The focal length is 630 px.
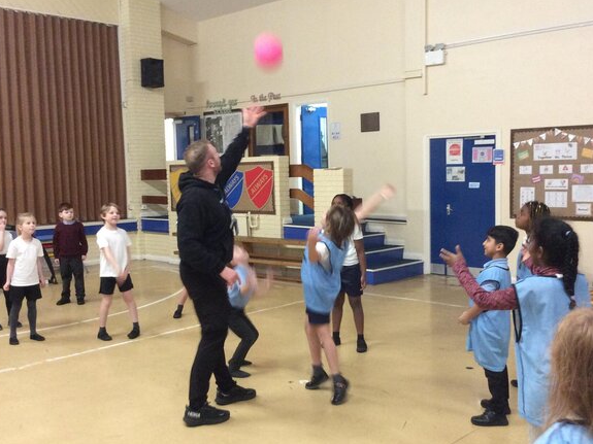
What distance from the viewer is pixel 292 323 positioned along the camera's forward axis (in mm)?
6770

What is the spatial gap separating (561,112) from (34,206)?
8687mm

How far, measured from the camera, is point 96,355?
5716 mm

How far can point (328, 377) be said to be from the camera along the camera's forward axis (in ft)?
15.8

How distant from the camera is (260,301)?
7999mm

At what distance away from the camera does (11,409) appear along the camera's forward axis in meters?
4.43

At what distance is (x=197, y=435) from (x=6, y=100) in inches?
347

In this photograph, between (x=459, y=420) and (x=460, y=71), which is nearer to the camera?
(x=459, y=420)

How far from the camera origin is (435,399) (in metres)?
4.40

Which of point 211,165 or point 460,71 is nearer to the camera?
point 211,165

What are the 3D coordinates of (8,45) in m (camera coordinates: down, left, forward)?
(-3.01, 4.91, 10.80)

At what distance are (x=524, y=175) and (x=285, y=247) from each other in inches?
148

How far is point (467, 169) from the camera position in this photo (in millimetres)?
9288

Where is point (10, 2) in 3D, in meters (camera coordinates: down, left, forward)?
(-3.75, 4.87, 10.78)

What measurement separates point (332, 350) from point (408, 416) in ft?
2.17

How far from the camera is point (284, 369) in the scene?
17.0 ft

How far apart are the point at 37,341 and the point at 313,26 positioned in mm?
7417

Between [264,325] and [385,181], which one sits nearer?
[264,325]

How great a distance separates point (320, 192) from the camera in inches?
371

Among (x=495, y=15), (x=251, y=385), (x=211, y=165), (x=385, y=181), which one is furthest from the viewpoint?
(x=385, y=181)

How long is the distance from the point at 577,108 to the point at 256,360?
547cm

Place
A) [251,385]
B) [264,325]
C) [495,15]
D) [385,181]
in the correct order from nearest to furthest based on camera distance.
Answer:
1. [251,385]
2. [264,325]
3. [495,15]
4. [385,181]

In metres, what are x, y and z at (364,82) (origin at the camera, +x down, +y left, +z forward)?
(-2.33, -1.14, 10.51)
